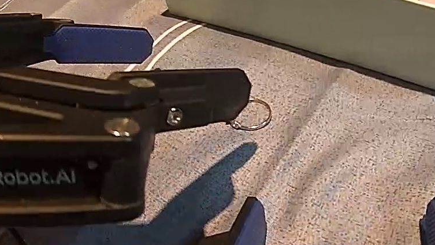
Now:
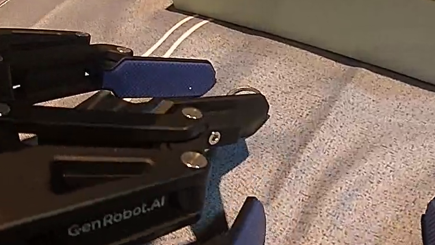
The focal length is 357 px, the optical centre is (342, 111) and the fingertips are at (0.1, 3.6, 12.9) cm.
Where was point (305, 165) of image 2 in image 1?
[293, 159]
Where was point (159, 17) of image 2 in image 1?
[154, 22]
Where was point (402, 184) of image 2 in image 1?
[383, 176]
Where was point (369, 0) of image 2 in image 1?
[354, 4]
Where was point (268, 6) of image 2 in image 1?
[260, 11]
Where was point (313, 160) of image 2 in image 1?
[300, 153]
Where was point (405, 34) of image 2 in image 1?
[387, 37]
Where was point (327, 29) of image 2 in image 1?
[315, 33]
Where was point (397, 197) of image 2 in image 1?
[379, 188]
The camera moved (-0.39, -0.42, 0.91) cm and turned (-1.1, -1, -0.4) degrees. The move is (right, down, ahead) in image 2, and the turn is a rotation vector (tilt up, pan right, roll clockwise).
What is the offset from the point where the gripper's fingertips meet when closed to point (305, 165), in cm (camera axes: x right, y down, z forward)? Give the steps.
Same point in image 1: (293, 159)
Lens distortion: small
Without the rotation = (293, 159) rotated by (1.1, 1, 0.4) degrees = (299, 152)
Disparity in y = 152 - 165 = -13 px
Pixels from centre = 152 - 111 = 41 px
Depth = (focal length * move down - pixels from centre * move ahead) / disparity = (357 * (-0.42) - 41 * 0.91) / (-13) = (-149.94 - 37.31) / (-13) = -187.25 / (-13) = 14.4 cm
Right of the camera = (x - centre x) * depth / focal length = (305 - 342) * 14.4 / 357 = -1.5 cm
Down from the camera = (y - centre y) * depth / focal length = (165 - 111) * 14.4 / 357 = 2.2 cm
From the fingertips = (right, down, depth) - fingertips = (-1.5, 2.2, 14.4) - (0.1, 3.6, 12.9) = (-1.6, -1.4, 1.5) cm
Between the fingers? no
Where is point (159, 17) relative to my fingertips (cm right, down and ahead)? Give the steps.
Same point in image 1: (154, 22)
Lens distortion: too large to triangulate
Depth by eye ~ 20.3 cm
Right of the camera ~ -11.8 cm
Down from the camera ~ -6.1 cm
From the fingertips = (right, down, depth) - fingertips = (-11.8, -6.1, 20.3) - (0.1, 3.6, 12.9) = (-11.9, -9.7, 7.4) cm
Between the fingers? no
